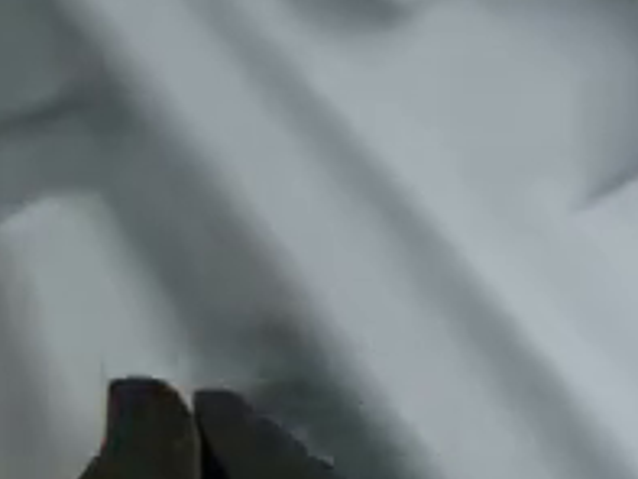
How far does the spot at pixel 182,85 lie from the point of view of this shot? Answer: 14.1 cm
What is the distance between the camera and the spot at pixel 591,389? Answer: 12.9 cm
Please tell me the depth of the spot at pixel 545,218 as seen from the camera. Answer: 14.5 cm
The spot at pixel 519,189 — depth? Answer: 14.7 cm
What is the true 3D distance from the spot at pixel 591,389 to the spot at pixel 571,163? Answer: 3.6 cm
How far away from the viewer does the spot at pixel 571,163 sit? Answer: 15.2 cm
Less than 7 cm from the camera: is that where the spot at pixel 419,341 is? (Y/N) Answer: N
